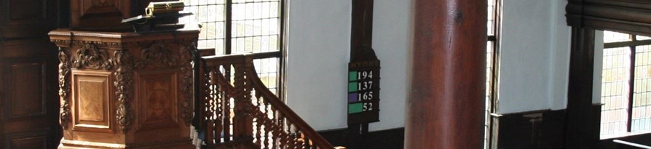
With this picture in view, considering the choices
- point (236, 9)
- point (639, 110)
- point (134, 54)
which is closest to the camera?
point (134, 54)

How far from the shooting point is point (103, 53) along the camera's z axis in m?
10.3

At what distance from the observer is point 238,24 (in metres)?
12.7

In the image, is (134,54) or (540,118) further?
(540,118)

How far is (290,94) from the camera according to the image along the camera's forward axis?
42.3 feet

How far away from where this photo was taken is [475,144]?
472cm

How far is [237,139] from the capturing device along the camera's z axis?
11312 mm

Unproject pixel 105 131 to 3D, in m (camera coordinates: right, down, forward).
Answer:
(-1.61, 0.42, 10.40)

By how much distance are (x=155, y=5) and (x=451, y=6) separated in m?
6.05

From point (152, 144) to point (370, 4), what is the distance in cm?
335

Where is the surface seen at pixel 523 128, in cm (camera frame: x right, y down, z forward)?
(209, 57, 1474)

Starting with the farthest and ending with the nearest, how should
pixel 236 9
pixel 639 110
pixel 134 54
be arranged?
pixel 639 110 > pixel 236 9 > pixel 134 54

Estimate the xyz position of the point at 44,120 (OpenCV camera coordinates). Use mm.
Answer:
(-2253, 367, 11447)

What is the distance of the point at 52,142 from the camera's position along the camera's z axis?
37.6 feet

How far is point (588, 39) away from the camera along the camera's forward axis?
49.0ft

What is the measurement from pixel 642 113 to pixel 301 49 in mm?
5363

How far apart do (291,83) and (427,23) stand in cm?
830

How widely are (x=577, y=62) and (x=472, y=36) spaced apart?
34.9 feet

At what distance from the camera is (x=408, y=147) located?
4.75 meters

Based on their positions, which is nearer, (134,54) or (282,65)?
(134,54)

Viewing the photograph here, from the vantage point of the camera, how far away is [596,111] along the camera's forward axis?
15.4 m

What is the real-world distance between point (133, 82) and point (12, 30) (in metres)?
1.50

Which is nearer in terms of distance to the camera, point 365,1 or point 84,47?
point 84,47
